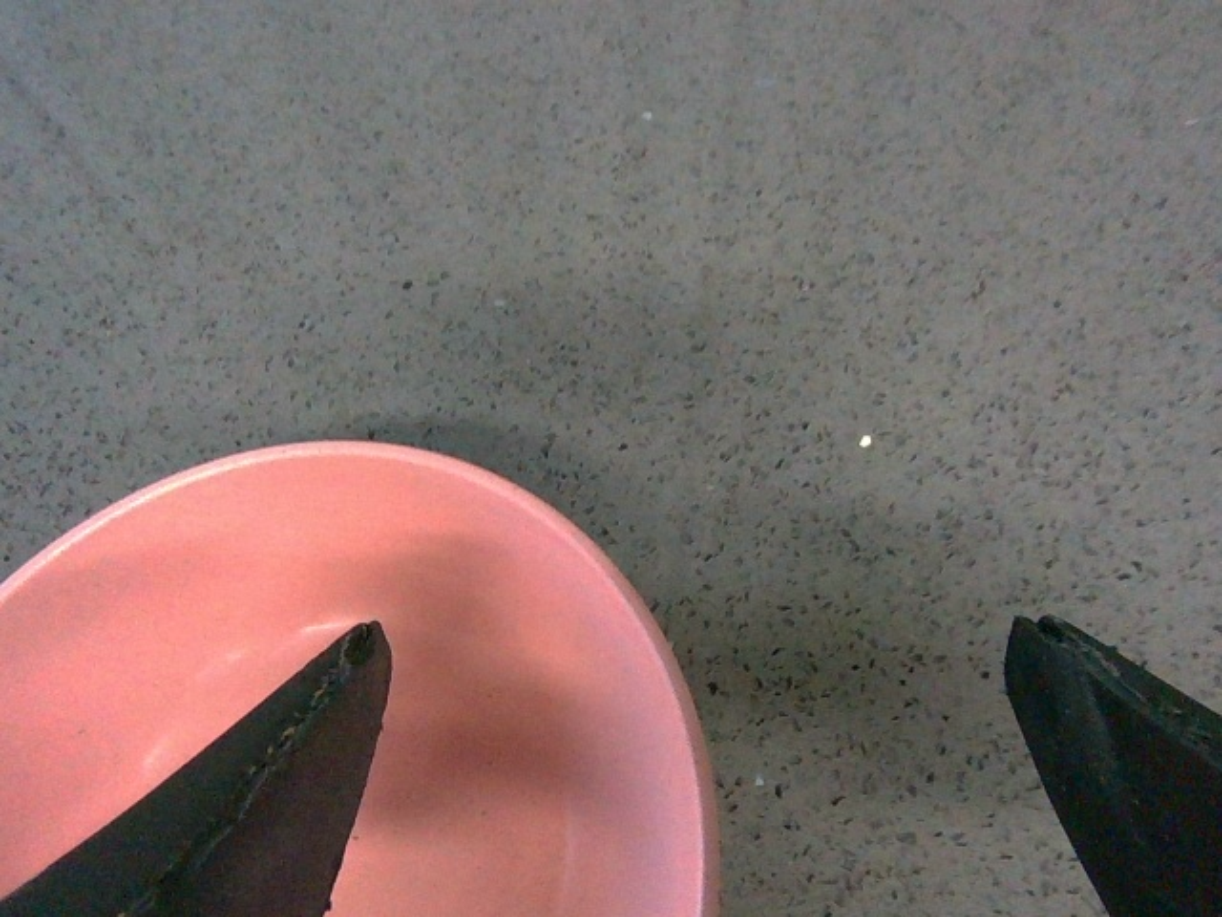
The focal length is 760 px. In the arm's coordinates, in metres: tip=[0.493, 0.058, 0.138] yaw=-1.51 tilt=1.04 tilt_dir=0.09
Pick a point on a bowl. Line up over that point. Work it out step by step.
Bowl: at (541, 784)
Where the gripper would land: (668, 677)
Error right in the image: about -0.027 m
Error up in the image: about -0.009 m
Image right, in the arm's axes = (cos(yaw), sin(yaw)) = (cos(-1.51), sin(-1.51)) = (0.061, -0.998)
Image up, in the arm's axes = (-sin(yaw), cos(yaw)) = (0.998, 0.061)
Move = error right * image right + error up * image up = -0.027 * (0.061, -0.998) + (-0.009) * (0.998, 0.061) = (-0.011, 0.026) m
New position = tip + move = (0.493, 0.058) + (-0.011, 0.026) = (0.482, 0.084) m
Distance to move = sqrt((-0.011)^2 + 0.026^2) = 0.028 m
Lined up to begin with (within 0.02 m)? 0.028 >= 0.02, so no
